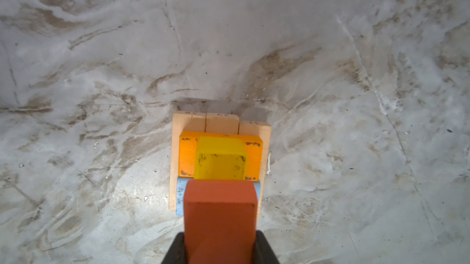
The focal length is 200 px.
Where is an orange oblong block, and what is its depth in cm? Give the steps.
Location: (221, 203)
Edge pixels: (185, 243), (253, 243)
Span in the image = 253 - 185 = 68 px
Physical span ≈ 2.8 cm
Distance = focal length × physical span / span in the image = 200 × 2.8 / 68 = 8.2 cm
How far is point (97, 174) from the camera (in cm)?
16.9
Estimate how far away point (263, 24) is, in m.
0.148
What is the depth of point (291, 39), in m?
0.151
